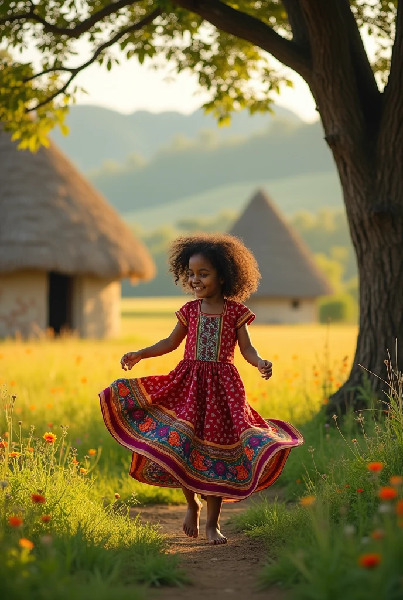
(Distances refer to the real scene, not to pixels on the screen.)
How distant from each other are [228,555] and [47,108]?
6.70 meters

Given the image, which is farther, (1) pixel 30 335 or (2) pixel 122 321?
(2) pixel 122 321

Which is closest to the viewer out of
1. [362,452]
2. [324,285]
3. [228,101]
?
[362,452]

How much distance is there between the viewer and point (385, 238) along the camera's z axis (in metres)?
8.87

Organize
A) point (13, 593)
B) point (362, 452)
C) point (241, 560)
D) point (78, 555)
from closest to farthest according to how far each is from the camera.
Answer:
1. point (13, 593)
2. point (78, 555)
3. point (241, 560)
4. point (362, 452)

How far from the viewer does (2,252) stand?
2464 cm

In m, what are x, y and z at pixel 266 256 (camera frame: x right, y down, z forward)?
(2.15, -1.43, 45.19)

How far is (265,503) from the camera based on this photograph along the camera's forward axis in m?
7.27

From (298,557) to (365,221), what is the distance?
15.6 feet

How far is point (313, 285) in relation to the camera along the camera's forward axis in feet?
146

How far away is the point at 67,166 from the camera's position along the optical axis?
95.8ft

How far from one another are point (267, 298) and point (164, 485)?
1469 inches

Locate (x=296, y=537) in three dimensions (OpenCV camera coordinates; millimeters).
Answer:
(358, 898, 5137)

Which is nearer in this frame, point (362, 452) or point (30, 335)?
point (362, 452)

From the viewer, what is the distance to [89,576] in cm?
445

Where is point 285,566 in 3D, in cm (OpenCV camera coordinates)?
(29, 93, 473)

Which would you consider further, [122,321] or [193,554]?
[122,321]

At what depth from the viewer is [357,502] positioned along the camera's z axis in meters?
5.71

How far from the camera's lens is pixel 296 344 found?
2545 cm

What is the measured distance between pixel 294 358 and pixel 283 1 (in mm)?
2800

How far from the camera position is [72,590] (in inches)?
148

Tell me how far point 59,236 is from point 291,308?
1998 centimetres

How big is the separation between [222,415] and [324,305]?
1869 inches
